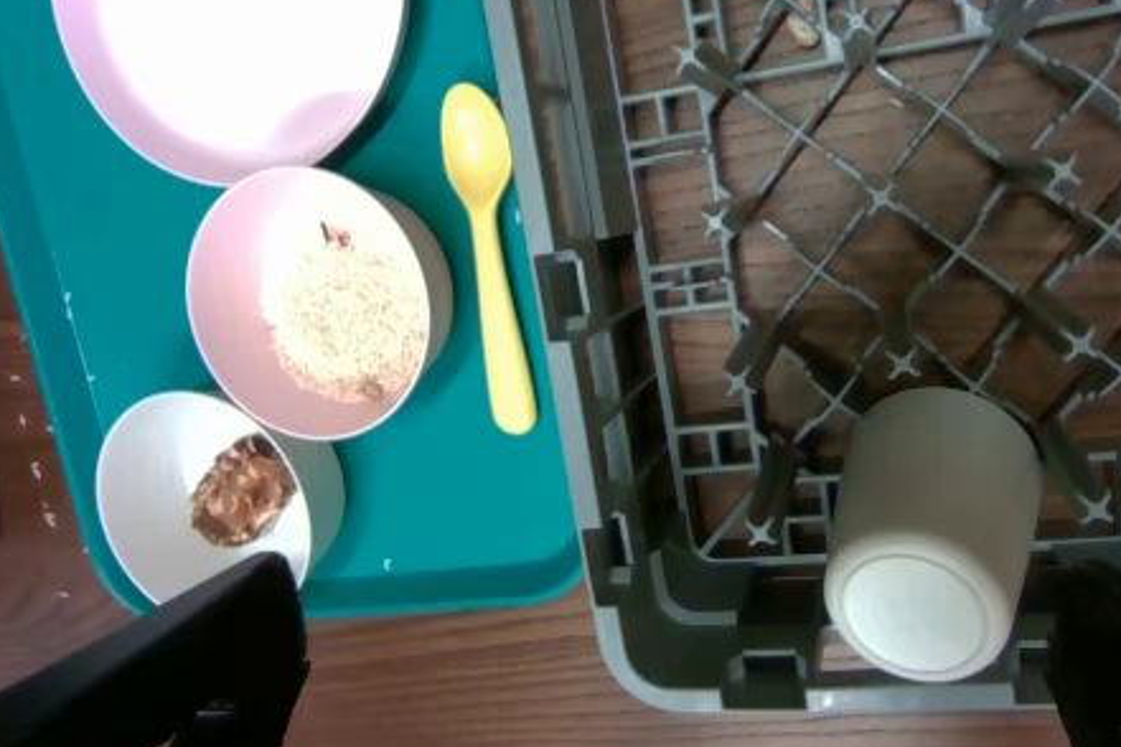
Q1. Is the white cup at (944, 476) too wide to fit between the fingers when they open to 37mm?
A1. Yes.

Q2. Keeping the white cup where it is, which way must the teal tray at (458, 527) be moved to reach it, right or left?
A2. Right.

Q3. To head to the grey rack at (1063, 222), should the white cup move down or up in the image?
A3. Up.

Q4. The spot occupied by the teal tray at (458, 527) is where the grey rack at (1063, 222) needs to end up; what move in the camera's left/right, up/down and forward/back directions gets it there?
A4. Left 258mm, then down 143mm, then forward 91mm.

Q5. Does sliding the teal tray at (458, 527) across to the white cup bring it closer to the camera or take it farther from the camera?
A5. Closer.

